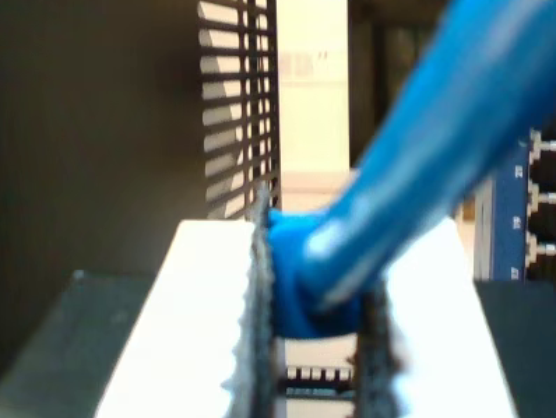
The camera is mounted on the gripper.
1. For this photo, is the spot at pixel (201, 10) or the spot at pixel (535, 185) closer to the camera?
the spot at pixel (535, 185)
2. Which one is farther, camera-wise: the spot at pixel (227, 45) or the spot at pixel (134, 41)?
the spot at pixel (227, 45)
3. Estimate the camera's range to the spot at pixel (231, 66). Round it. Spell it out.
fifty-two centimetres
